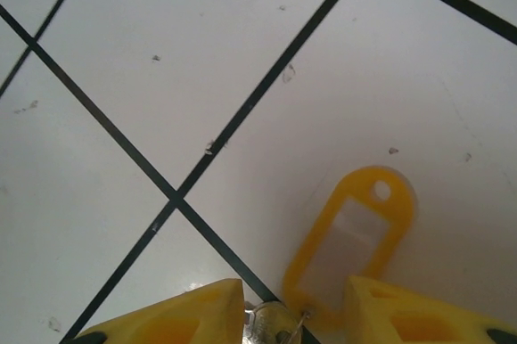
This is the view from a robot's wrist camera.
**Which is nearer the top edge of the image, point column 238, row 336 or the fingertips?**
The fingertips are closer to the top edge than point column 238, row 336.

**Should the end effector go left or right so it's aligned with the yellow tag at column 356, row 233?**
Right!

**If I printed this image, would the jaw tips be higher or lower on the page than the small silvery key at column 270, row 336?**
In the image, the jaw tips appear higher than the small silvery key at column 270, row 336.

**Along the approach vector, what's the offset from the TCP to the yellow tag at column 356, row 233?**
Roughly 0.5 in ahead of the tips.

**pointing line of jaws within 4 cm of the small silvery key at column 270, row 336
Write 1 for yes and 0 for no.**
1

